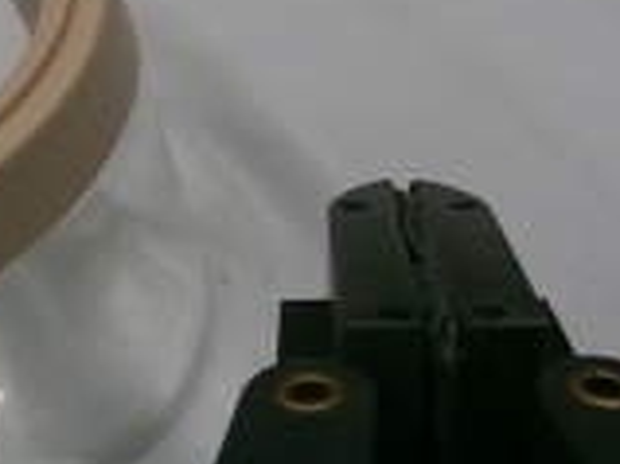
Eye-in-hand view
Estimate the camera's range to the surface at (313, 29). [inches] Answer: 9.5 inches
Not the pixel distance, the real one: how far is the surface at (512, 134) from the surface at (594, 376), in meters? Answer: 0.150 meters
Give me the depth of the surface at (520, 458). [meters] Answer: 0.078 meters
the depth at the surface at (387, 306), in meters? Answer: 0.082 meters
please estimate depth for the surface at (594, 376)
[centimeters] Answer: 7.2 centimeters
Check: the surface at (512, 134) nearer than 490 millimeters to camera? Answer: Yes
